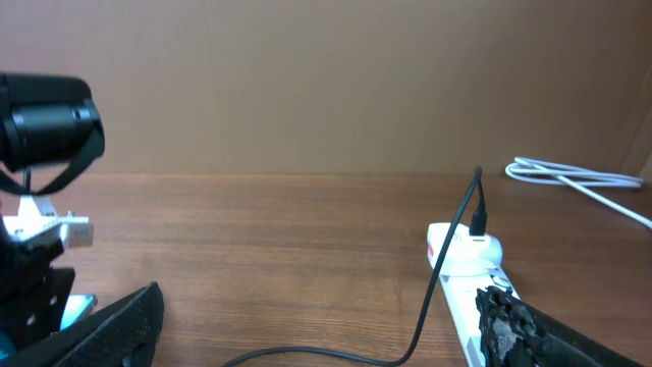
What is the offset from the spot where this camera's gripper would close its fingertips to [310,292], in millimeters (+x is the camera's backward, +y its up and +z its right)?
(-264, -84, -13)

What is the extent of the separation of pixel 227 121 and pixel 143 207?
0.683ft

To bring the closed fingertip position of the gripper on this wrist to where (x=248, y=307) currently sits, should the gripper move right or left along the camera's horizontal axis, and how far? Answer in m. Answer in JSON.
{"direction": "left", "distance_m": 0.077}

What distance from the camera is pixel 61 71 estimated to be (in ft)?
1.93

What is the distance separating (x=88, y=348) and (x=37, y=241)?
0.793 ft

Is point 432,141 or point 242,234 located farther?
point 432,141

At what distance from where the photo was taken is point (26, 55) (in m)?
0.58

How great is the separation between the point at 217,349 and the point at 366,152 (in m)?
0.43

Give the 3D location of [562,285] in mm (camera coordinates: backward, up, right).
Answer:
(-359, -113, 264)

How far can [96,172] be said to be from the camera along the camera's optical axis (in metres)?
0.68

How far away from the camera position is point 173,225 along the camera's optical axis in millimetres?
487

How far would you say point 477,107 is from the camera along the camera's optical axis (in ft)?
1.91

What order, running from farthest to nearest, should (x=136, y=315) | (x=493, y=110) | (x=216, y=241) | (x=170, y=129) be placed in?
(x=170, y=129) > (x=493, y=110) > (x=216, y=241) > (x=136, y=315)

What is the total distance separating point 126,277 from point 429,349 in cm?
33.9

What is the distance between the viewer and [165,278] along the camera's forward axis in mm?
383

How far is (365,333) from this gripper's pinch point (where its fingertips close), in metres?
0.24

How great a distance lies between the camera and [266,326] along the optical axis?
318 millimetres

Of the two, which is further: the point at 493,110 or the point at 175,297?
the point at 493,110

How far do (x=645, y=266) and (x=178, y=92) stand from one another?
72.3cm

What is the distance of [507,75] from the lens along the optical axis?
0.56 metres

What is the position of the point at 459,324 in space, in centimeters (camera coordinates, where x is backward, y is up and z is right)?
(-30.4, -13.1, 12.7)

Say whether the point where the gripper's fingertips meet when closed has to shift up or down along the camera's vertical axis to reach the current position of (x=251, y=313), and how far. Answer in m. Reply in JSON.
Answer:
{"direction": "down", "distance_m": 0.098}

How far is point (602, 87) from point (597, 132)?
8.1cm

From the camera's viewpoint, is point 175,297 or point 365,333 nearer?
point 365,333

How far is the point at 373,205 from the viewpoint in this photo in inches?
20.83

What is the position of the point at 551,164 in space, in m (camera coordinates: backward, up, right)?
(-0.606, 0.033, 0.424)

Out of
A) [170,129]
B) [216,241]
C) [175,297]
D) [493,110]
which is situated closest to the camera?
[175,297]
